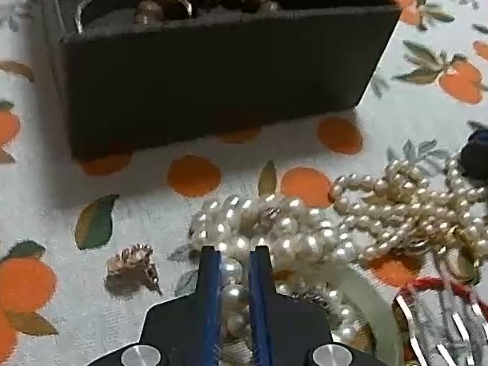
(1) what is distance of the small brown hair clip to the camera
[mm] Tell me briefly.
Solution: In camera coordinates, the small brown hair clip has a depth of 151 mm.
